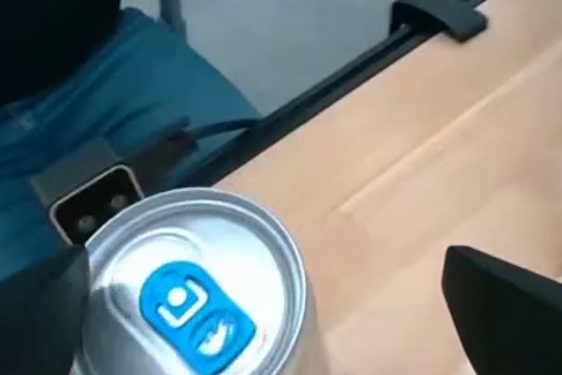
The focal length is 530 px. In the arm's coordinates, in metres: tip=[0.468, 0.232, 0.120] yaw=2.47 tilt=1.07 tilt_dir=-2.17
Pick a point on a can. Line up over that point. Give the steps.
Can: at (183, 317)
Where the gripper would land: (274, 265)
Offset right in the image ≈ -0.018 m
Offset up in the image ≈ -0.013 m
Image right, in the arm's axes = (cos(yaw), sin(yaw)) = (cos(2.47), sin(2.47)) = (-0.783, 0.622)
Image up, in the arm's axes = (-sin(yaw), cos(yaw)) = (-0.622, -0.783)
Move = offset right × image right + offset up × image up = -0.018 × (-0.783, 0.622) + (-0.013) × (-0.622, -0.783) = (0.022, -0.001) m
Goal = tip + move = (0.468, 0.232) + (0.022, -0.001) = (0.490, 0.231) m
Distance to move = √(0.022² + (-0.001)²) = 0.022 m
Already lined up (within 0.02 m)? 0.022 ≥ 0.02, so no
